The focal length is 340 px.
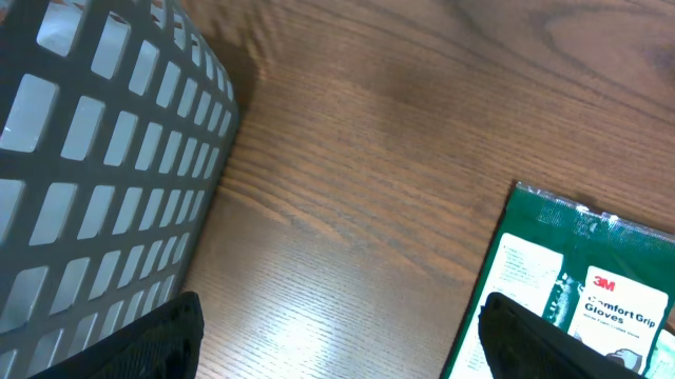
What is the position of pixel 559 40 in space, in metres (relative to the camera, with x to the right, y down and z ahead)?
(0.198, -0.135, 0.305)

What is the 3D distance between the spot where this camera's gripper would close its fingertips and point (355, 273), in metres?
0.22

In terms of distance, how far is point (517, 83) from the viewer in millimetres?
306

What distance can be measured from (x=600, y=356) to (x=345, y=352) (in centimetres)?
27.5

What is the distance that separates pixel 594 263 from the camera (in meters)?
0.28

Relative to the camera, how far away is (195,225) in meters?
0.30

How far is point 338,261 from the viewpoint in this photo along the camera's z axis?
1.025 ft

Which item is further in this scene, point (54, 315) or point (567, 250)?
point (567, 250)

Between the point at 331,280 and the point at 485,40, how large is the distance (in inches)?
10.27

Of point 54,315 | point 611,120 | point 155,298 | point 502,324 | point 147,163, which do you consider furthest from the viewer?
point 611,120

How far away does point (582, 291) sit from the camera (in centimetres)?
27.4

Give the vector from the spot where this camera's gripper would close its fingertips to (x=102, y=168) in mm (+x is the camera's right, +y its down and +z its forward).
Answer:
(-107, -43, 60)

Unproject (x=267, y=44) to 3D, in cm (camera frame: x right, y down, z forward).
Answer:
(-7.1, -14.2, 33.3)

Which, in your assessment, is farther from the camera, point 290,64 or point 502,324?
point 290,64

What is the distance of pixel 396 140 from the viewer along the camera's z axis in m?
0.31

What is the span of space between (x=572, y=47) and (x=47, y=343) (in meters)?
0.42

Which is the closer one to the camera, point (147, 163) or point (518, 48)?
point (147, 163)

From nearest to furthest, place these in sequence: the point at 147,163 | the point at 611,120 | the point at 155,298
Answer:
the point at 147,163 < the point at 155,298 < the point at 611,120

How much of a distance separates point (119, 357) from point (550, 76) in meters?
0.36

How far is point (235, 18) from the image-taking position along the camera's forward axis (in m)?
0.34

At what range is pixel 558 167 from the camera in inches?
11.74

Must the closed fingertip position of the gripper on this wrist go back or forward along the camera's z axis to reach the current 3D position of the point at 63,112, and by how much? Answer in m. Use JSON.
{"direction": "forward", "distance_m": 0.031}

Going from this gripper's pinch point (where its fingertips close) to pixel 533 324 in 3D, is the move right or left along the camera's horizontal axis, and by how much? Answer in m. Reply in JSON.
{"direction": "right", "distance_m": 0.042}

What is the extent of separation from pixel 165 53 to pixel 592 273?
1.120 ft

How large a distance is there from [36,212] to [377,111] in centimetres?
25.5

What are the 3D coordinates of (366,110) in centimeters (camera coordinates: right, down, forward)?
(2.5, -7.5, 31.9)

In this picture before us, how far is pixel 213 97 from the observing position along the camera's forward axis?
0.805ft
